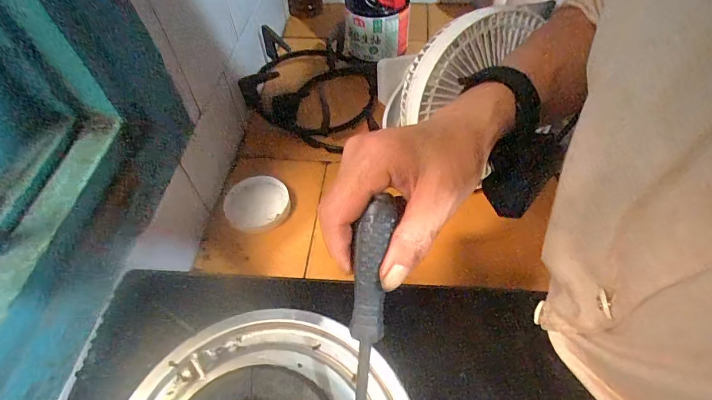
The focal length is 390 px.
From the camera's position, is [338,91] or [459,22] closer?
[459,22]

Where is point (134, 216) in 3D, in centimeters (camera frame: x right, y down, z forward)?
(-19.5, 1.5, 34.2)

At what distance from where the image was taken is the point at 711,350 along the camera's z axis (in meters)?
0.165

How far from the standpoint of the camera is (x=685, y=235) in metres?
0.170

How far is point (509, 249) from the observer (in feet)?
1.383

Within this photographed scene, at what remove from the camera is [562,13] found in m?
0.317

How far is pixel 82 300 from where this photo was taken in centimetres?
28.7

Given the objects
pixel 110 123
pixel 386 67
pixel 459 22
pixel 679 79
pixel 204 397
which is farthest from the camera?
pixel 386 67

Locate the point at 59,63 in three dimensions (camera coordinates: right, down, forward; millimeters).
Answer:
(-221, -101, 288)

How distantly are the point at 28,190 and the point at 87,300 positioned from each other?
0.299 ft

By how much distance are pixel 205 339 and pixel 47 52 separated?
0.784 ft

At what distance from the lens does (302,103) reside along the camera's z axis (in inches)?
21.81

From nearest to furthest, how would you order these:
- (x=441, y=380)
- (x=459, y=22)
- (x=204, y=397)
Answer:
(x=204, y=397) < (x=441, y=380) < (x=459, y=22)

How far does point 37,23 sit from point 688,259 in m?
0.403

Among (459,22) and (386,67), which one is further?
(386,67)

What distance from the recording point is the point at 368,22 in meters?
0.608

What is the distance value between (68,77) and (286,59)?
386 millimetres

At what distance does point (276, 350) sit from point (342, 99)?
40.4cm

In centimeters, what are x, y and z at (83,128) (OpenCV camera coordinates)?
(-22.3, -5.8, 31.7)

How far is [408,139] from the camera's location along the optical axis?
0.673ft

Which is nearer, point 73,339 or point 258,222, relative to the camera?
point 73,339

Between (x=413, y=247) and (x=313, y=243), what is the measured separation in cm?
27.7

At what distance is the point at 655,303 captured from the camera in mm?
184
